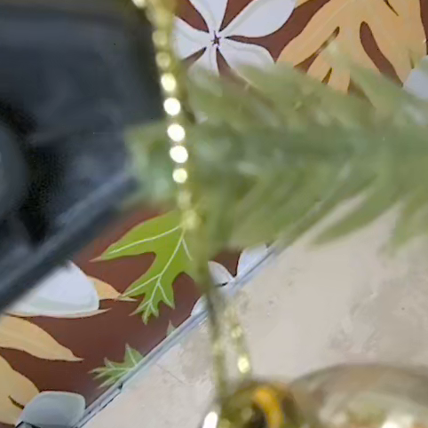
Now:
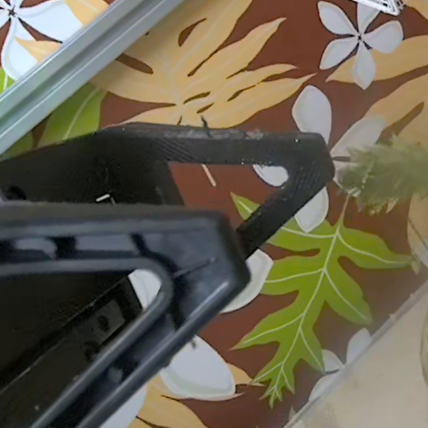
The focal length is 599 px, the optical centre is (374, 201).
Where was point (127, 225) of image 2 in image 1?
moved
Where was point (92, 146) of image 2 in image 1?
moved
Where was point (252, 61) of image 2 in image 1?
out of view
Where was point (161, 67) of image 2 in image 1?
out of view
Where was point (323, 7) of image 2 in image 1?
out of view
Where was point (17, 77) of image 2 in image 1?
out of view
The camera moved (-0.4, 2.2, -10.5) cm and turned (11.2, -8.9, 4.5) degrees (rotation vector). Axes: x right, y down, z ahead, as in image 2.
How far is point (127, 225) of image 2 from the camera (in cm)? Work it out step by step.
Match in image 1: it moved, so can't triangulate
Depth by eye ~ 10.8 cm
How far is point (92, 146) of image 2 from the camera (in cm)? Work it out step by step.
Match in image 1: it moved, so can't triangulate
Depth by eye ~ 19.8 cm
